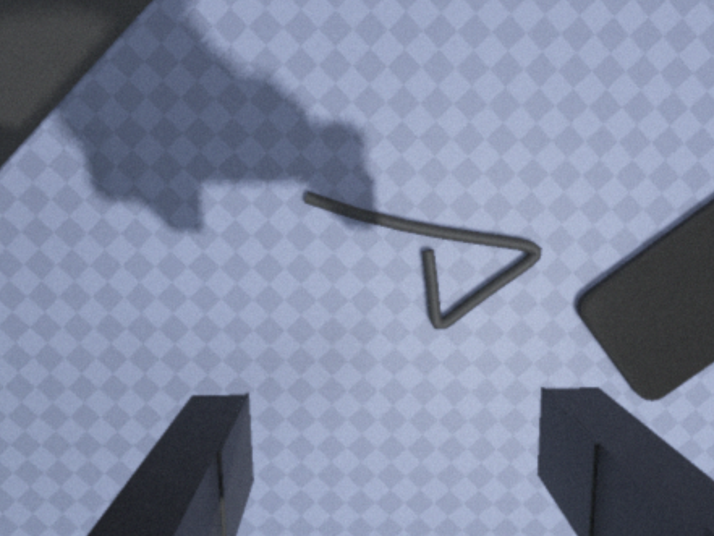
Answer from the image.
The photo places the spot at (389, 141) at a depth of 26.0 cm.
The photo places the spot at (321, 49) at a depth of 25.2 cm.
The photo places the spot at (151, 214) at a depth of 26.4 cm.
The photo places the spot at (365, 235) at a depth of 26.8 cm.
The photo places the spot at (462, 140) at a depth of 26.0 cm.
